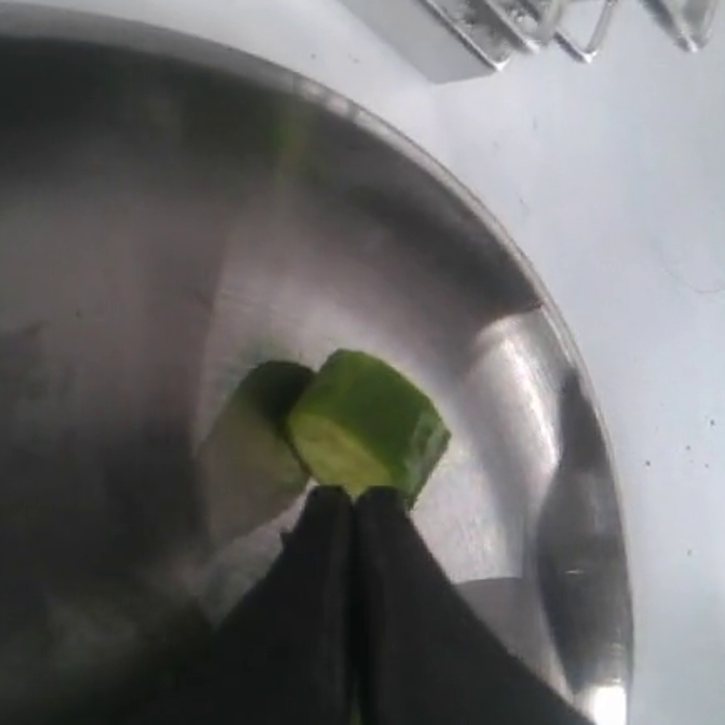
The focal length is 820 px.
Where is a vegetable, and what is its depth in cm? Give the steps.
Location: (364, 427)
Opposite edges: (304, 393), (431, 470)
Apparent size = sqrt((431 - 304)^2 + (470 - 393)^2) = 149 px
True size: about 2.5 cm
Distance from the camera = focal length * true size / apparent size = 820 * 2.5 / 149 = 13.8 cm
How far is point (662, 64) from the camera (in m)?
0.224
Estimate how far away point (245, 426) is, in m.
0.145
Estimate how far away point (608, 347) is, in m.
0.215
